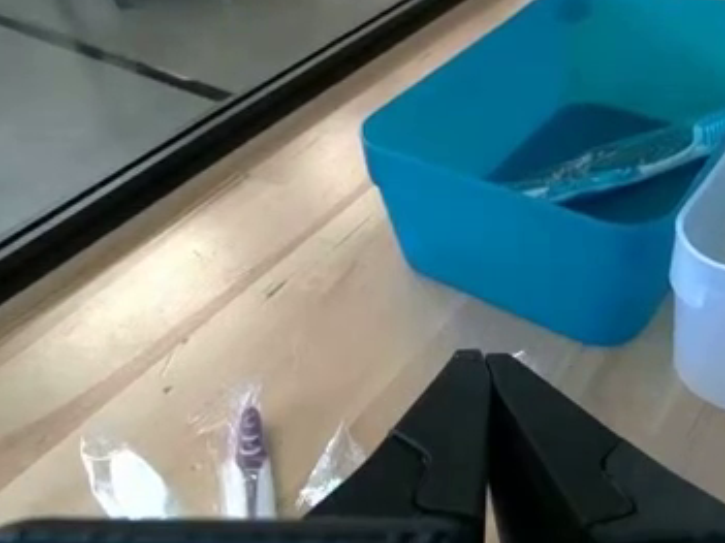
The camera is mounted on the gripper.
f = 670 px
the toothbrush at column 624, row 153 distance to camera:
31.9 centimeters
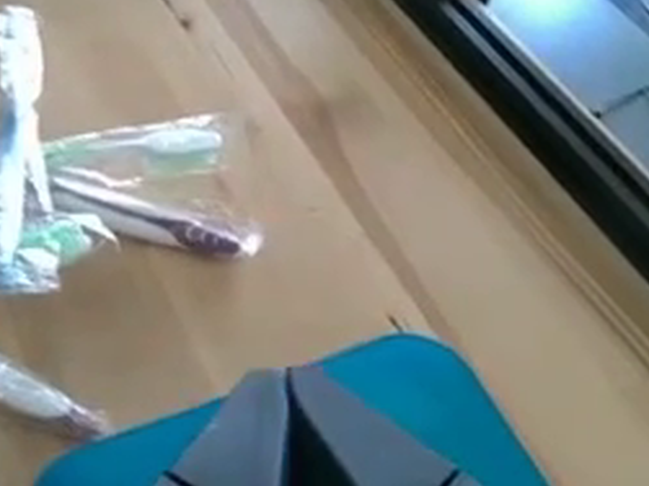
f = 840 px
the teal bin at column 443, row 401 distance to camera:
23.5 centimeters
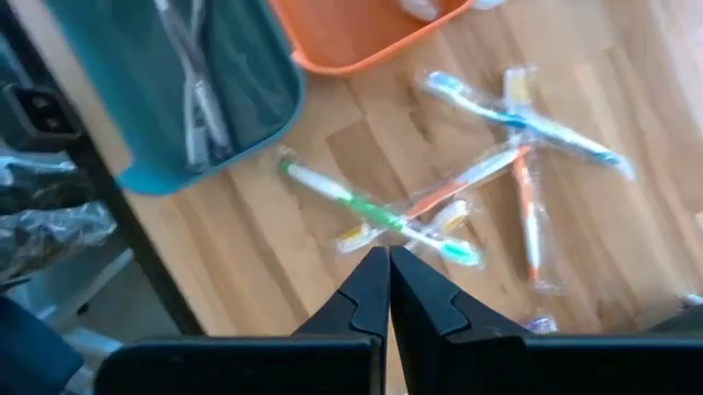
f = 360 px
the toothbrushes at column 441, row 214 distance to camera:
31.4 centimeters
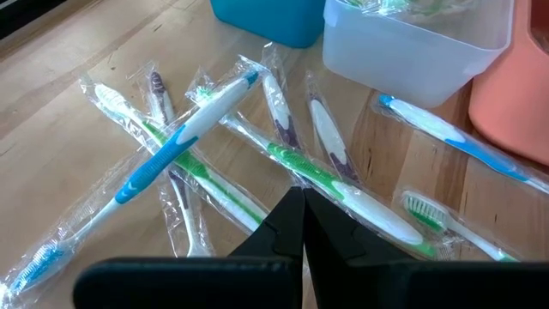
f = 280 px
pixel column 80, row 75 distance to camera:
23.1 centimeters
